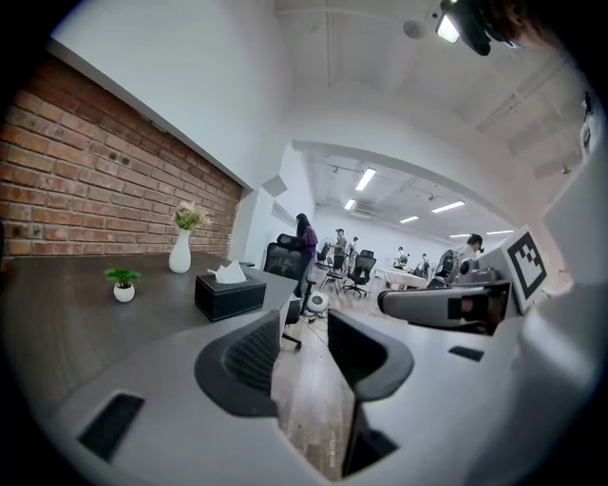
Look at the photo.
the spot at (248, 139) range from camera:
1.0 meters.
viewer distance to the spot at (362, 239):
4.4 meters.
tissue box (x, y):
(230, 293)
